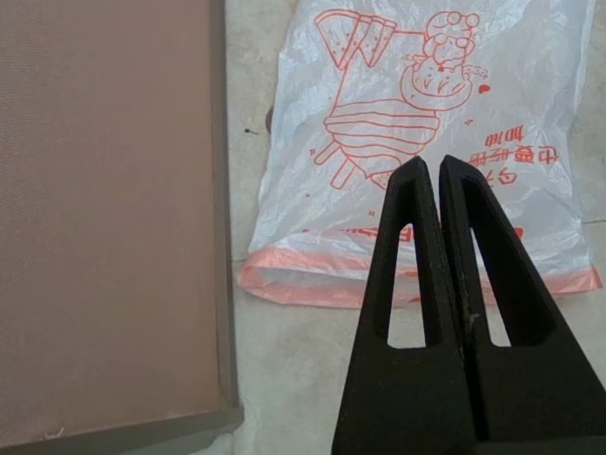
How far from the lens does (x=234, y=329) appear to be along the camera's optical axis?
65.2 cm

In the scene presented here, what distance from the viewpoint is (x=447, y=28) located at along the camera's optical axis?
2.362 feet

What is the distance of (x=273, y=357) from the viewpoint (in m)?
0.673

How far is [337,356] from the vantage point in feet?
2.165

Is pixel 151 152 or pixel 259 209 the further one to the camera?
pixel 259 209

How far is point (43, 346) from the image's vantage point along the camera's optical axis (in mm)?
353

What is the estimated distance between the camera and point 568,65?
25.63 inches

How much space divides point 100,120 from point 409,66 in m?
0.425

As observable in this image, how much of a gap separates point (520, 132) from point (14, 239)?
0.484 meters

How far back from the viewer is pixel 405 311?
648 mm

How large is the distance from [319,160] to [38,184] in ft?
1.219

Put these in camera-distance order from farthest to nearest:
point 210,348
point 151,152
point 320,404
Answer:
point 320,404
point 210,348
point 151,152

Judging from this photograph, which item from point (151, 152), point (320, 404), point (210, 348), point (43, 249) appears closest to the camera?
point (43, 249)

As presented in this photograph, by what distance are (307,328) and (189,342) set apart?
0.174 meters

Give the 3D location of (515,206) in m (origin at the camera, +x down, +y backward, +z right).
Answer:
(-0.022, -0.573, 0.225)

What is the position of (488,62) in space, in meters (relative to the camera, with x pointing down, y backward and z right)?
(-0.212, -0.688, 0.238)

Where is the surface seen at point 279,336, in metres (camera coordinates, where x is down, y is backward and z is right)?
(0.127, -0.678, -0.025)

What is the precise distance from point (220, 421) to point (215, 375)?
0.145 ft

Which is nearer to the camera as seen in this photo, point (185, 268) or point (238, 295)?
point (185, 268)

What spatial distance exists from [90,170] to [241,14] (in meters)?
0.469

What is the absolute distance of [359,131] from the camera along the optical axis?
0.702 m

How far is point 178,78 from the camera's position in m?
0.590
